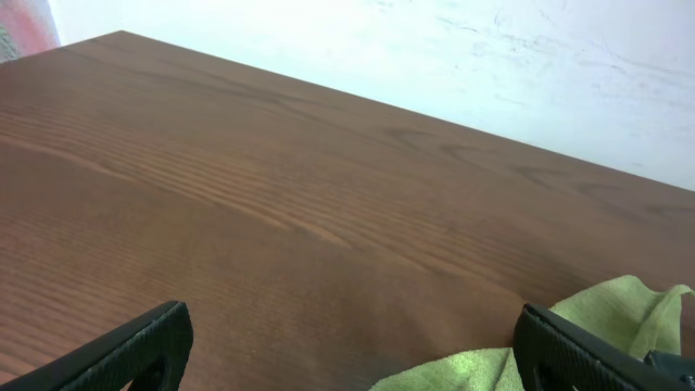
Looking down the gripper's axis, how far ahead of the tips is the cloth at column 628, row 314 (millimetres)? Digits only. 167
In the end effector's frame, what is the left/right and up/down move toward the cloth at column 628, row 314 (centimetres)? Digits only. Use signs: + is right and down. 25.3, 16.3
